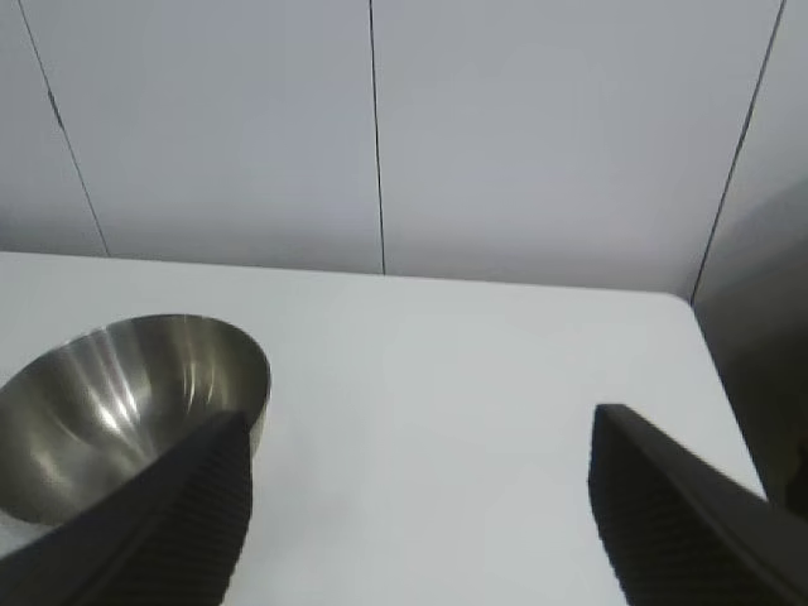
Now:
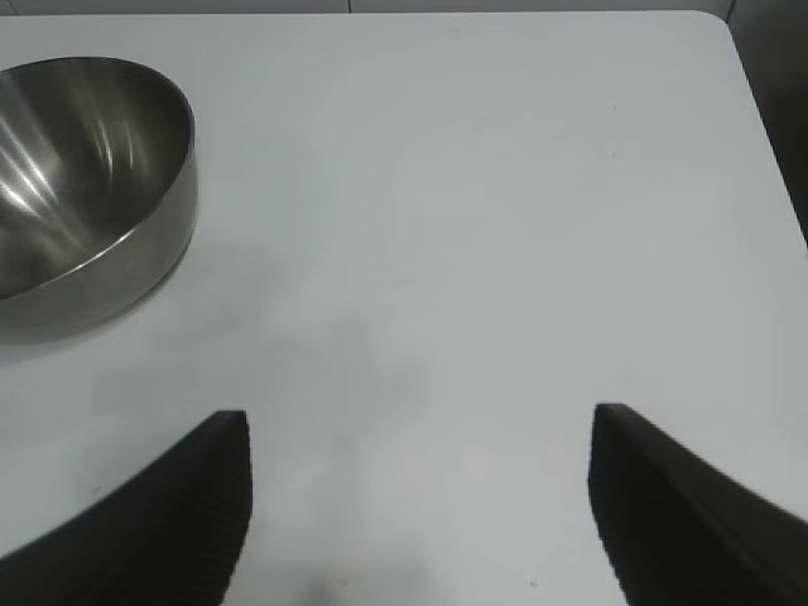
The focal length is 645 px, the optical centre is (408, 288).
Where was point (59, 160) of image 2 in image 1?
[150, 390]
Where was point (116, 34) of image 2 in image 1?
[198, 282]
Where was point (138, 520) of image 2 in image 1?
on the gripper
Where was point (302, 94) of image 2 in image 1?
[345, 344]
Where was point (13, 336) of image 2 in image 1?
hidden
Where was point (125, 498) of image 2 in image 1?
on the gripper
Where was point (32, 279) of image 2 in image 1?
[108, 491]
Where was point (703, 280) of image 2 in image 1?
hidden
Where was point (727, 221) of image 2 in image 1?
hidden
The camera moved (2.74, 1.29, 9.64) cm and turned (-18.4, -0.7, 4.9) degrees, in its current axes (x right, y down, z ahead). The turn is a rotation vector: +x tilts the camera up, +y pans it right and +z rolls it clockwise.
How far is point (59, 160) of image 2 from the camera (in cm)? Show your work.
Same point in image 1: (150, 390)
Lens distortion: small
With the camera's turn undone = (150, 390) rotated by (18.4, 0.7, -4.9) degrees = (161, 203)
Parallax in x = 161 - 59 = 102 px
Pixels from centre = 161 - 408 = -247 px
Depth = (focal length · move right - pixels from centre · move ahead) / parallax = (645 · 2.74 - (-247) · 9.64) / 102 = (1767.3 - (-2381.08)) / 102 = 4148.38 / 102 = 40.7 cm
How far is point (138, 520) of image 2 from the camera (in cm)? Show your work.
Same point in image 1: it moves with the camera, so can't triangulate
Depth ≈ 8.2 cm
